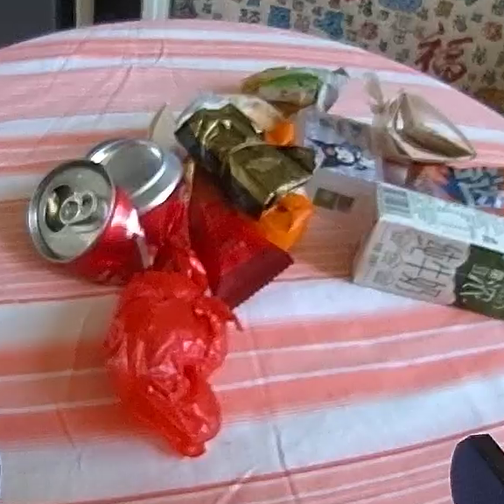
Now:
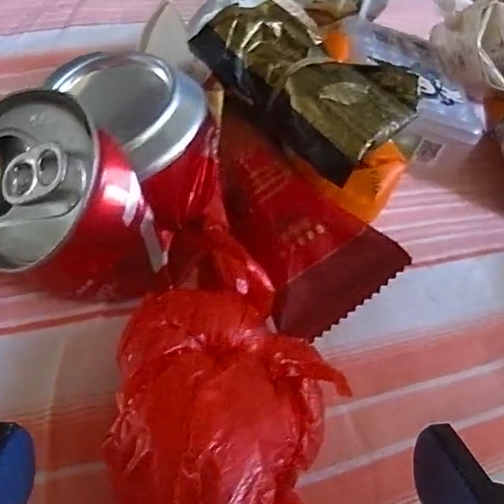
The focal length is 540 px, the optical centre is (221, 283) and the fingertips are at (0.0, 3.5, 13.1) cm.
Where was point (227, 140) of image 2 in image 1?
[195, 193]
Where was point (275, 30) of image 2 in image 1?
[226, 125]
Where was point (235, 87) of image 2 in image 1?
[201, 161]
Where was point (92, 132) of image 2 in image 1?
[112, 186]
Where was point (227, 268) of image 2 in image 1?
[190, 263]
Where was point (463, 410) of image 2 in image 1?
[338, 363]
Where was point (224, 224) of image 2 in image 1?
[186, 241]
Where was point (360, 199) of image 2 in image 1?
[276, 230]
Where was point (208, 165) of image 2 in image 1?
[181, 208]
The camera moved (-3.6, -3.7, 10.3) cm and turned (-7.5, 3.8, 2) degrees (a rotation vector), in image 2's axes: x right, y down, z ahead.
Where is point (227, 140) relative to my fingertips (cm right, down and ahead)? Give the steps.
Same point in image 1: (195, 193)
Lens distortion: small
With the camera's turn undone = (195, 193) rotated by (7.5, -3.8, -2) degrees = (153, 119)
Shift in x = 153 − 227 = -74 px
Pixels from centre = 153 − 221 = -68 px
Depth = (focal length × move right − pixels from centre × move ahead) ÷ shift = (540 × (-3.6) − (-68) × 10.3) ÷ (-74) = (-1944 − (-700.4)) ÷ (-74) = -1243.6 ÷ (-74) = 16.8 cm
Right of the camera = (x − centre x) × depth ÷ focal length = (227 − 221) × 16.8 ÷ 540 = 0.2 cm
Down from the camera = (y − centre y) × depth ÷ focal length = (140 − 283) × 16.8 ÷ 540 = -4.4 cm
Offset = (right, down, depth) − fingertips = (0.2, -4.4, 16.8) − (0.0, 3.5, 13.1) = (0.2, -7.9, 3.7) cm
Between the fingers? no
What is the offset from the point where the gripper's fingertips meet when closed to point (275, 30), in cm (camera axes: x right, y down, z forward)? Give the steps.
Same point in image 1: (226, 125)
Lens distortion: large, but it has little effect on this depth
With the camera's turn undone = (226, 125) rotated by (7.5, -3.8, -2) degrees = (182, 45)
Shift in x = 182 − 275 = -93 px
Pixels from centre = 182 − 221 = -39 px
Depth = (focal length × move right − pixels from centre × move ahead) ÷ shift = (540 × (-3.6) − (-39) × 10.3) ÷ (-93) = (-1944 − (-401.7)) ÷ (-93) = -1542.3 ÷ (-93) = 16.6 cm
Right of the camera ≈ 1.8 cm
Down from the camera ≈ -8.5 cm
Offset = (right, down, depth) − fingertips = (1.8, -8.5, 16.6) − (0.0, 3.5, 13.1) = (1.8, -12.0, 3.5) cm
Between the fingers? no
